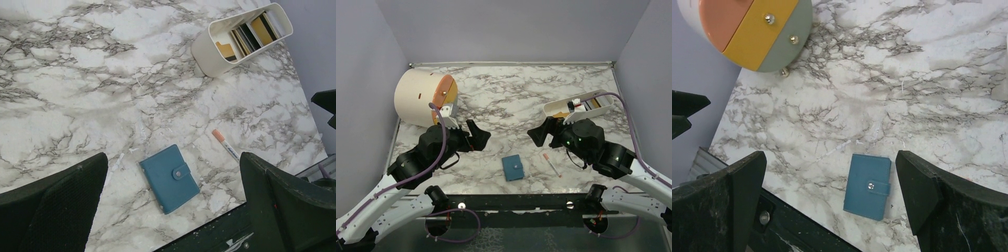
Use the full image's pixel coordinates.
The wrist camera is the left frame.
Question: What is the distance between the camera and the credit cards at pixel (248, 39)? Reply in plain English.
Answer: It's about 24.2 inches away.

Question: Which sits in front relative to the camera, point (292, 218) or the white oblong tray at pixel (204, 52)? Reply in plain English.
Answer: Point (292, 218) is nearer.

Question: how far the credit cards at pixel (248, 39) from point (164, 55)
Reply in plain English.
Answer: I'd say 10.6 inches.

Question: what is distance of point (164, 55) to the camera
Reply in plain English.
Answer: I'd say 19.7 inches.

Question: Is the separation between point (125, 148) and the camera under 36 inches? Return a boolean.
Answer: true

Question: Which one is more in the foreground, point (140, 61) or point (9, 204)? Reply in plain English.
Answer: Point (9, 204) is closer.

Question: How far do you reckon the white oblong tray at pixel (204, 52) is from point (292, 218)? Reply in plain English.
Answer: Best guess: 18.1 inches.

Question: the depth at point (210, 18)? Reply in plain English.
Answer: The camera is 23.6 inches from point (210, 18).

